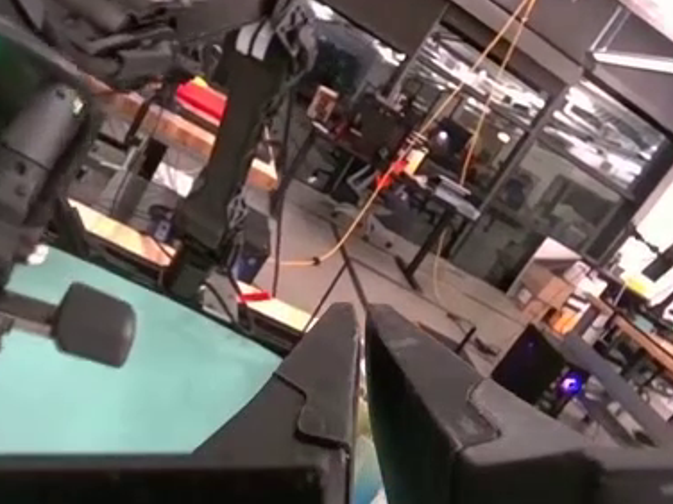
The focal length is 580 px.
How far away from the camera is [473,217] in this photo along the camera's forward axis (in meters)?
4.855

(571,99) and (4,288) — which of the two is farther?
(571,99)

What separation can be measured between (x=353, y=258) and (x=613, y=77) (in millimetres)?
2572

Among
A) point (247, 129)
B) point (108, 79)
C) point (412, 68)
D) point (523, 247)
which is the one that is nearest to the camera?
point (108, 79)

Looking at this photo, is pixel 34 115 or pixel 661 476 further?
pixel 34 115

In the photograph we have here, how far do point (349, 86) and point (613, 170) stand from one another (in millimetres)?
2381

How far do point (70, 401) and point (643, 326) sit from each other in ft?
12.342

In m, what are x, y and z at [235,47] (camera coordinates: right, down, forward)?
(-0.096, -0.194, 0.542)

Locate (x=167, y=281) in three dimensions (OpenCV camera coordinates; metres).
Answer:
(-0.218, 0.038, 0.744)

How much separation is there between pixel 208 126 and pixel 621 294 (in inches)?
116.45

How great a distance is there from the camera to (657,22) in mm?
4525

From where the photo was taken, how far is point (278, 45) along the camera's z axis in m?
0.536

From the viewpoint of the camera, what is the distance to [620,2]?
4.544m

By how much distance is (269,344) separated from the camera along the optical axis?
782 mm

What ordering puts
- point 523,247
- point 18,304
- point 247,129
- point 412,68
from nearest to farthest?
point 18,304, point 247,129, point 412,68, point 523,247

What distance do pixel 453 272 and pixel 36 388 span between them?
16.124 feet

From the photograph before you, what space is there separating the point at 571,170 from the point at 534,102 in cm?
68.9

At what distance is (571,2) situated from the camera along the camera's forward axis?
4543 millimetres

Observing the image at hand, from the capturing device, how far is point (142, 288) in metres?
0.723

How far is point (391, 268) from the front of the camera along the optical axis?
15.632 ft

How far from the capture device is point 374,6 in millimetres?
4308

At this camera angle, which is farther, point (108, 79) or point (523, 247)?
point (523, 247)

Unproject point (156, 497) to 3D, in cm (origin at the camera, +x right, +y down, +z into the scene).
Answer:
(-1.1, 1.5, 3.5)
